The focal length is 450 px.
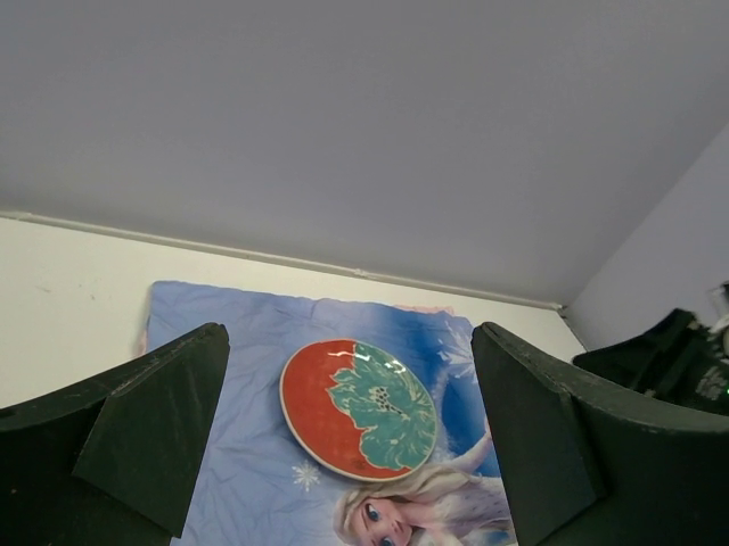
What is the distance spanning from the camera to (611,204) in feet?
2.93

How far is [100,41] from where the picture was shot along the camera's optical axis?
53.5 cm

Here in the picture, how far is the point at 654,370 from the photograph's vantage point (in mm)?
412

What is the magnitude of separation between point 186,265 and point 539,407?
663 mm

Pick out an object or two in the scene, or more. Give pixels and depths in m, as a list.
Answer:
- plate [358, 407]: 0.581 m

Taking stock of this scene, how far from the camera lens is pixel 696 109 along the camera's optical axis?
0.79 metres

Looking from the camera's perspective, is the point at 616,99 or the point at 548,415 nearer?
the point at 548,415

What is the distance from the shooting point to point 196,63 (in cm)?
57.3

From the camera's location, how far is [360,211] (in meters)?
0.78

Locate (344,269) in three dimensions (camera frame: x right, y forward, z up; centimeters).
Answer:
(-4.3, 83.5, 2.0)

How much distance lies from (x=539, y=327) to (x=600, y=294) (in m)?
0.19

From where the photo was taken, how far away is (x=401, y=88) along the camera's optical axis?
0.65m

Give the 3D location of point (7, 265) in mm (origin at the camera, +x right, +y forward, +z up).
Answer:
(-450, 551, 18)

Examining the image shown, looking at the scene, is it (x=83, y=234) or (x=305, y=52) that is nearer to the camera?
(x=305, y=52)

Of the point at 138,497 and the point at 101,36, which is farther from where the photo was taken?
the point at 101,36

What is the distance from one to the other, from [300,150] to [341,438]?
1.384ft

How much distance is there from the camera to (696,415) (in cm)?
7.1

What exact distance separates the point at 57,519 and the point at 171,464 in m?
0.04
